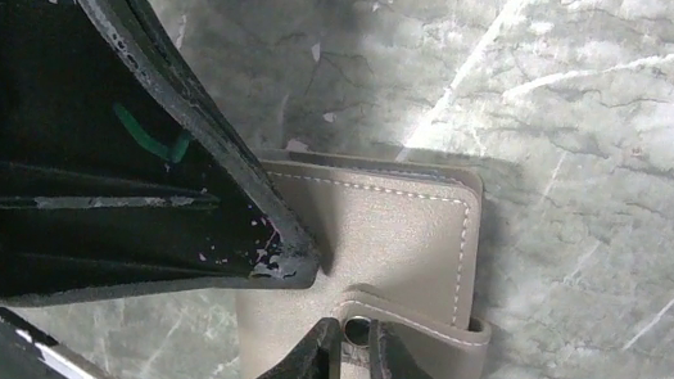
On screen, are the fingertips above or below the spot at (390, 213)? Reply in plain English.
The fingertips appear below the spot at (390, 213) in the picture.
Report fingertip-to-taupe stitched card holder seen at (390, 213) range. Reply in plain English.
Straight-line range from the fingertips to the taupe stitched card holder: 0.033 metres.
